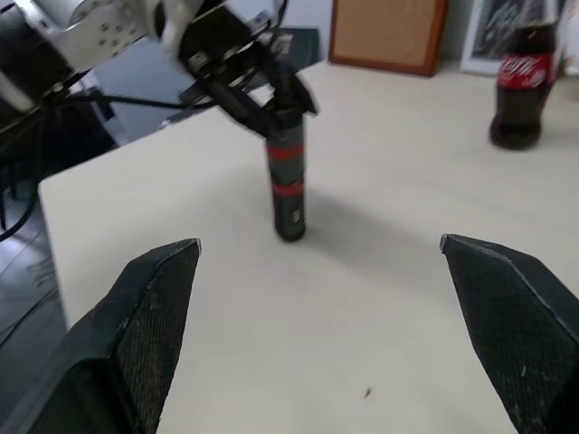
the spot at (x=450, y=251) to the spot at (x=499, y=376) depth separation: 2.5 centimetres
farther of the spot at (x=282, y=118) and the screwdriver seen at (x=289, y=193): the screwdriver seen at (x=289, y=193)
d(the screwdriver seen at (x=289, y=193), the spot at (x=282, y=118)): 7.3 centimetres
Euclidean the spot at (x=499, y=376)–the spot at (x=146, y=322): 7.4 centimetres
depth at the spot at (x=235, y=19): 23.2 centimetres
